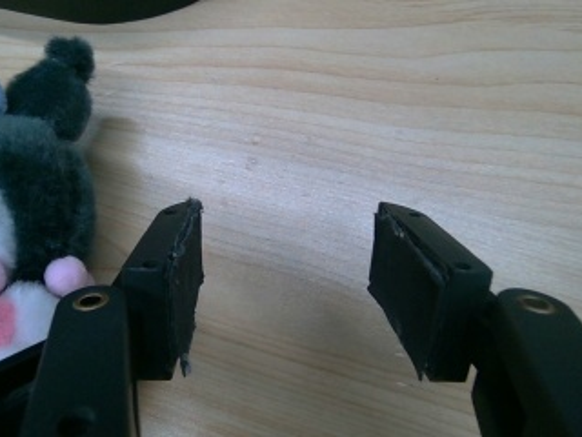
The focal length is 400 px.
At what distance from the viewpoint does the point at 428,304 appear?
0.079 meters

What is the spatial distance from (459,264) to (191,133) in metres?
0.107

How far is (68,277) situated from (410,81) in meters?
0.137

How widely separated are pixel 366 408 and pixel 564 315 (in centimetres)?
6.4

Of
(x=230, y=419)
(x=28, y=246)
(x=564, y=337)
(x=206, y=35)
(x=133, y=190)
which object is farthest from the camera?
(x=206, y=35)

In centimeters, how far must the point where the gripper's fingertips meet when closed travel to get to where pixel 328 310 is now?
2.7

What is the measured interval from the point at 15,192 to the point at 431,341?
0.098 metres

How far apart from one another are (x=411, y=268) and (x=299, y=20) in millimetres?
126

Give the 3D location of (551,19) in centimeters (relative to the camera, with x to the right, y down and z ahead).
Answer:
(10.4, -8.0, 16.8)

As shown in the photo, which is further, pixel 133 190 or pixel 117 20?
pixel 117 20

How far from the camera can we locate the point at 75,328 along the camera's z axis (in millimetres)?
60

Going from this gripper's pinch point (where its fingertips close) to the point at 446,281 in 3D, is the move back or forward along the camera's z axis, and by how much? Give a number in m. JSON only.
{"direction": "back", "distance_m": 0.038}

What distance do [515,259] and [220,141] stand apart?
10.7 centimetres

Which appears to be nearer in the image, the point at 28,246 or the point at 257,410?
the point at 28,246

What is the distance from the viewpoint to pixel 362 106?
0.498ft

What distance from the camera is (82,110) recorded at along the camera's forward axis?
0.394 ft

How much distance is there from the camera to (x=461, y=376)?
7.9 cm

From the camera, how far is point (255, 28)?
0.541ft

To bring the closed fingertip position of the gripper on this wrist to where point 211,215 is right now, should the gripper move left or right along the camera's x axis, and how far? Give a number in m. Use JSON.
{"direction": "left", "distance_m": 0.026}

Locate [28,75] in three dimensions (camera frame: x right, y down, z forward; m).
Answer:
(-0.082, -0.044, 0.115)

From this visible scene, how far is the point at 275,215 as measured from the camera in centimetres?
13.6

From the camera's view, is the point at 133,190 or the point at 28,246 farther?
the point at 133,190

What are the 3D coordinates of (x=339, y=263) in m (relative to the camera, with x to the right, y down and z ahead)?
(0.015, 0.015, 0.130)

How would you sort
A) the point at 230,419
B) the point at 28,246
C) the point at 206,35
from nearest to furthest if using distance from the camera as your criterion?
the point at 28,246 → the point at 230,419 → the point at 206,35

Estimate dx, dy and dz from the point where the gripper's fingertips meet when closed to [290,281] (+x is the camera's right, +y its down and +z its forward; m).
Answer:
(0.001, 0.012, 0.015)

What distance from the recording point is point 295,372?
0.388 ft

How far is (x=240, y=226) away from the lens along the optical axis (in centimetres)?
13.4
